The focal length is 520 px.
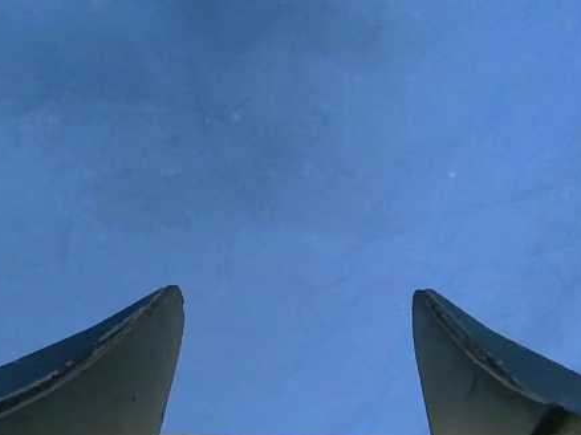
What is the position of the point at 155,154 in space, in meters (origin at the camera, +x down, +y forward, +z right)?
(-0.025, 0.214, -0.054)

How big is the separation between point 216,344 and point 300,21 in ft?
0.554

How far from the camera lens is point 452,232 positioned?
0.283 m

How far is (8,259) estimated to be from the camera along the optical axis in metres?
0.221

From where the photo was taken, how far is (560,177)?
28.1 cm

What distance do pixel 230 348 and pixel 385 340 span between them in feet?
0.321

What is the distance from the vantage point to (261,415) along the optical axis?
12.82 inches

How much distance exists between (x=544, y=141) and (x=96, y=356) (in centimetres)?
24.7

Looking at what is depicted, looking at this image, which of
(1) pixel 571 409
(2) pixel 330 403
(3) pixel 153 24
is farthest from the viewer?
(2) pixel 330 403

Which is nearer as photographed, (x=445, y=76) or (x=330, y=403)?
(x=445, y=76)

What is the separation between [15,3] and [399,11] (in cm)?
13.8

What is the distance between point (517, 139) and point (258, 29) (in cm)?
14.5

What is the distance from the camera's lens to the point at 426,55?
22.2 centimetres

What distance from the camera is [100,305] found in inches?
9.69

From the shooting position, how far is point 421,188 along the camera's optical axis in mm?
261

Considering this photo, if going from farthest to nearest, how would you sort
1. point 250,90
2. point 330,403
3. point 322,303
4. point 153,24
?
point 330,403 → point 322,303 → point 250,90 → point 153,24

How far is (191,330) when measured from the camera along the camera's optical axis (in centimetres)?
27.1

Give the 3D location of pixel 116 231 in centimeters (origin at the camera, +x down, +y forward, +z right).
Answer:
(0.6, 22.8, -7.5)

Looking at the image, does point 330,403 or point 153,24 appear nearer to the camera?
point 153,24

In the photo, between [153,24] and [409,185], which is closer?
[153,24]

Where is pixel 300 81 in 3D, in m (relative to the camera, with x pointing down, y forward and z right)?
(-0.055, 0.214, 0.004)

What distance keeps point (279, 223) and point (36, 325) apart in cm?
12.1

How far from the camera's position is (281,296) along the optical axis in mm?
275
